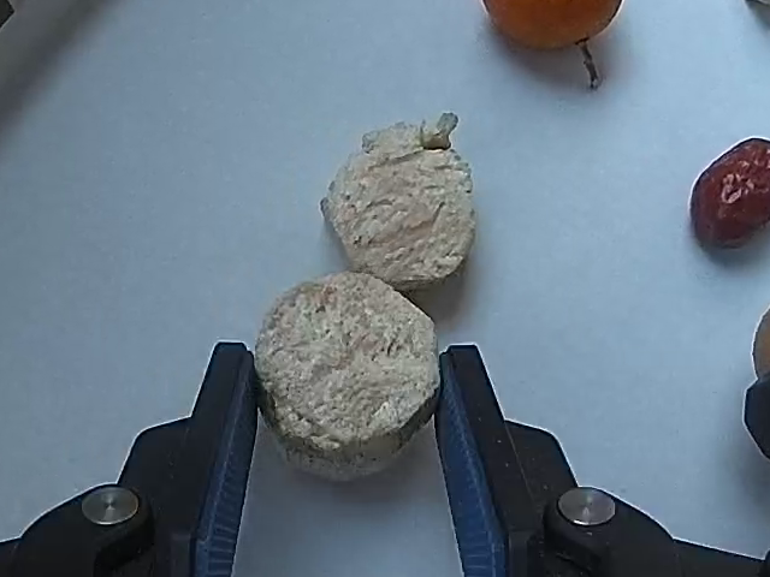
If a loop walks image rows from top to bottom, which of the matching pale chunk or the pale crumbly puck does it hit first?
the matching pale chunk
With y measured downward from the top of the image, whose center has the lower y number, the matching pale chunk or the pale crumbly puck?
the matching pale chunk
